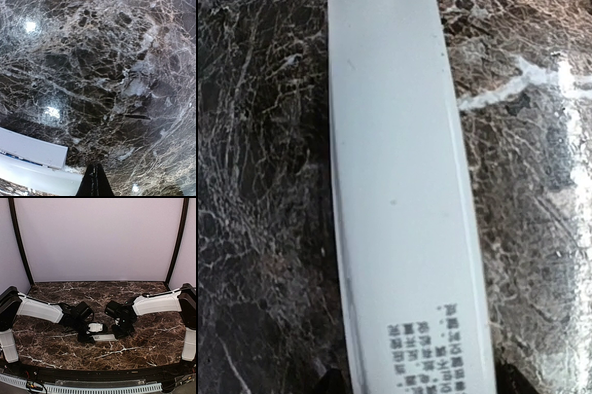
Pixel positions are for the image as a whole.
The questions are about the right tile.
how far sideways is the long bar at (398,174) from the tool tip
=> 0.2 inches left
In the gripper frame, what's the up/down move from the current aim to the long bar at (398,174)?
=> 2.4 inches up
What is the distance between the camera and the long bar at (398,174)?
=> 2.9 inches
